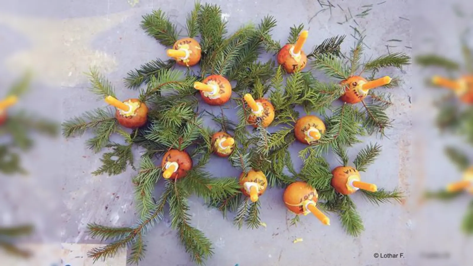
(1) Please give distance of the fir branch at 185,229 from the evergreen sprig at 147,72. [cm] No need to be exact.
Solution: About 37 centimetres, straight-line.
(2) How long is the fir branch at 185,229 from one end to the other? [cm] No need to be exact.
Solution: It's 19 centimetres long.
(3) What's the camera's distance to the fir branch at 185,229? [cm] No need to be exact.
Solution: It's roughly 87 centimetres from the lens.
